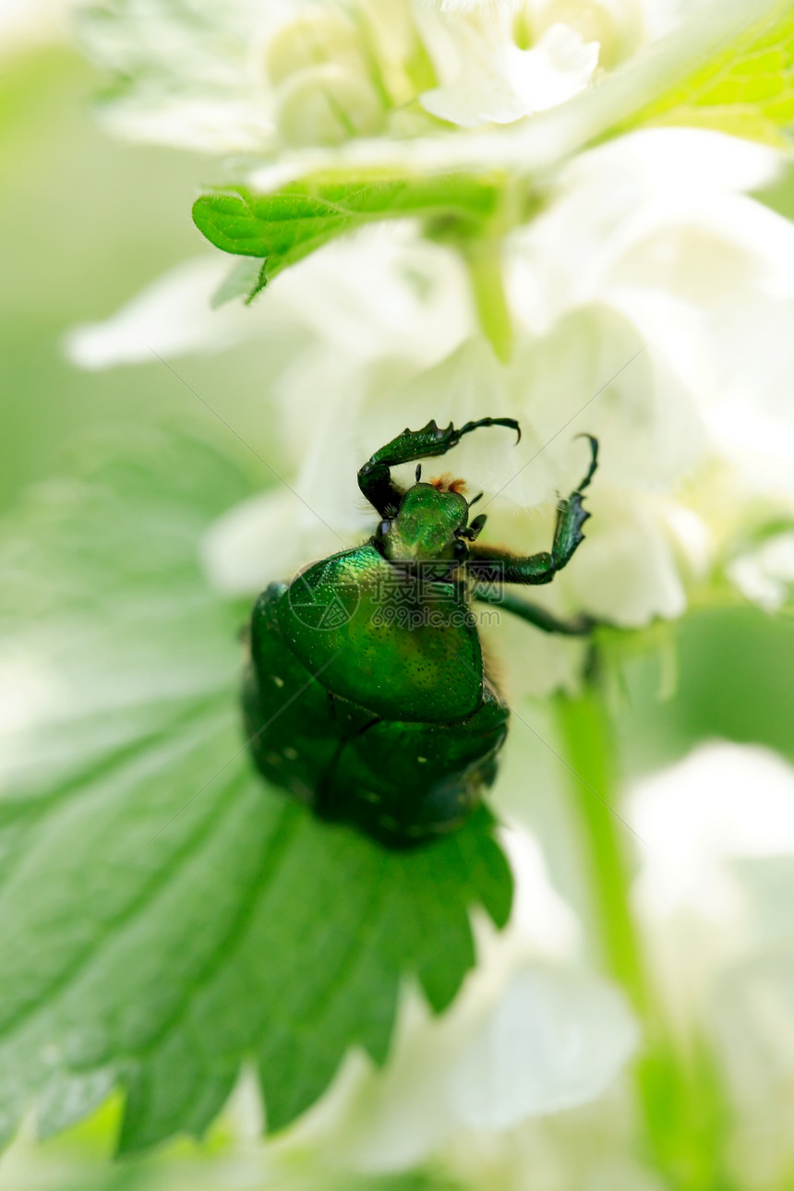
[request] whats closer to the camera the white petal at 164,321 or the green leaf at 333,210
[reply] The closer one is the green leaf.
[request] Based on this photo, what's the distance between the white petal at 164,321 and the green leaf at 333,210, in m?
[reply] Roughly 0.023 m.
